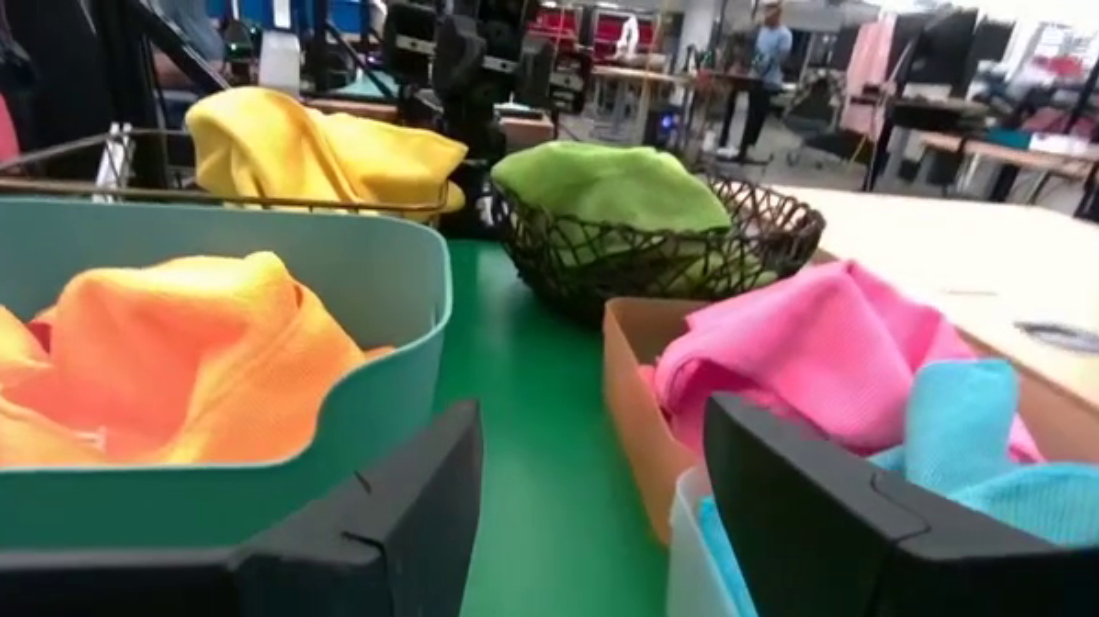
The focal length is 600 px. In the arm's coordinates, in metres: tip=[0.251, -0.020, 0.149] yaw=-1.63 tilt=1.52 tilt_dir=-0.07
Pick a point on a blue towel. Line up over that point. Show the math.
Blue towel: pixel (1055, 498)
Spot straight below the gripper: below the picture
Offset right in the picture ≈ 0.154 m
Offset up in the picture ≈ 0.050 m
Picture right, in the arm's axes = (cos(yaw), sin(yaw)) = (cos(-1.63), sin(-1.63)) = (-0.059, -0.998)
Picture up, in the arm's axes = (-sin(yaw), cos(yaw)) = (0.998, -0.059)
Move = offset right * picture right + offset up * picture up = 0.154 * (-0.059, -0.998) + 0.050 * (0.998, -0.059) = (0.041, -0.157) m
New position = tip + move = (0.251, -0.020) + (0.041, -0.157) = (0.292, -0.177) m
Distance to move = sqrt(0.041^2 + (-0.157)^2) = 0.162 m
Lined up before the move (within 0.02 m)? 0.162 >= 0.02, so no
